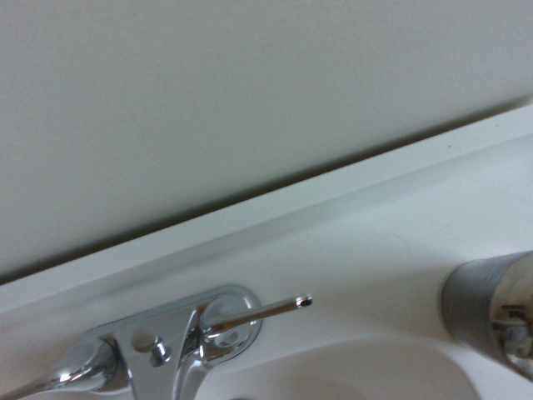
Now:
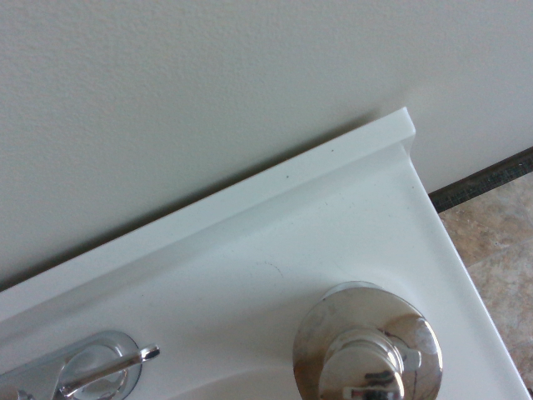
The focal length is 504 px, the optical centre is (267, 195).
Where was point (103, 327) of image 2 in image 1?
[228, 280]
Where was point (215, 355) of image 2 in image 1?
[335, 319]
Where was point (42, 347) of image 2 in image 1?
[167, 294]
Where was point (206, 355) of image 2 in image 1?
[326, 318]
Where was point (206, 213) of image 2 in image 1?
[360, 176]
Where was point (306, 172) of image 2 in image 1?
[463, 145]
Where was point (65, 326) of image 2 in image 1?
[192, 275]
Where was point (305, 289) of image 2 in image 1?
[430, 264]
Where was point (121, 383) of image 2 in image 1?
[246, 336]
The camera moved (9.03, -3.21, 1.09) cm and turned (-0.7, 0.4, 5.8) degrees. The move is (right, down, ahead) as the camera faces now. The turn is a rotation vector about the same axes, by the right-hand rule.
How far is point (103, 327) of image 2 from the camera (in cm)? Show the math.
Same point in image 1: (228, 280)
Lens distortion: small
Corrected for the turn = (228, 280) rotated by (0.7, -0.4, -5.8) degrees = (233, 277)
Parallax in x = 233 - 103 = 130 px
Pixels from centre = 233 - 267 = -34 px
Depth = (focal length * move right - pixels from centre * move ahead) / parallax = (504 * 9.03 - (-34) * 1.09) / 130 = (4551.12 - (-37.06)) / 130 = 4588.18 / 130 = 35.3 cm
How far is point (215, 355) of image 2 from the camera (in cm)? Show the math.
Same point in image 1: (335, 319)
Lens distortion: small
Corrected for the turn = (335, 319) rotated by (0.7, -0.4, -5.8) degrees = (343, 305)
Parallax in x = 343 - 215 = 128 px
Pixels from centre = 343 - 267 = 76 px
Depth = (focal length * move right - pixels from centre * move ahead) / parallax = (504 * 9.03 - 76 * 1.09) / 128 = (4551.12 - 82.84) / 128 = 4468.28 / 128 = 34.9 cm
